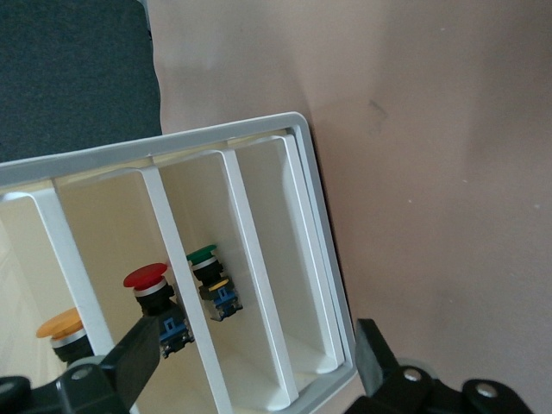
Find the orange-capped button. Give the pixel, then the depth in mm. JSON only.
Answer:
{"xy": [59, 325], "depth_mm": 237}

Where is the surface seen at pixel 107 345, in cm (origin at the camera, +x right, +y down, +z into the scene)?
(-11.1, 8.7, 21.5)

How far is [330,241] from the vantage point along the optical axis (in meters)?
0.340

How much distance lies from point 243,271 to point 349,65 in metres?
0.205

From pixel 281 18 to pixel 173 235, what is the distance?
226mm

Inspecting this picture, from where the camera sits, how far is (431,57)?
0.216 meters

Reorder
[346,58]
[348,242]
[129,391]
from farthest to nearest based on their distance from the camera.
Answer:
[348,242]
[346,58]
[129,391]

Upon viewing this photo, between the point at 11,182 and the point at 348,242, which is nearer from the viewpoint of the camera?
the point at 11,182

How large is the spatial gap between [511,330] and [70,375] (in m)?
0.253

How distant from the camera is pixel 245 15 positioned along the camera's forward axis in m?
0.357

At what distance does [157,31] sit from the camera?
0.559 meters

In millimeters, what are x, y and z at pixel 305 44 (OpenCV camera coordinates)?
(24, -150, 300)

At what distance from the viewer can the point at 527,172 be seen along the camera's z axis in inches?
7.50

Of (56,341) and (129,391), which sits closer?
(129,391)

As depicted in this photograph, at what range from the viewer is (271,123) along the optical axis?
0.297 meters

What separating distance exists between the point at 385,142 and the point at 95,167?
209 mm

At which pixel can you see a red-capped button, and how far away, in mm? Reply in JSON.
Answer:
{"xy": [144, 279], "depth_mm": 286}

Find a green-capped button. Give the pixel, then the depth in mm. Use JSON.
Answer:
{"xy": [202, 254], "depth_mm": 358}

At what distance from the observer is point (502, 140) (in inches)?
7.71

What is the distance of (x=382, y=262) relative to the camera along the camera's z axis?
29.9 centimetres
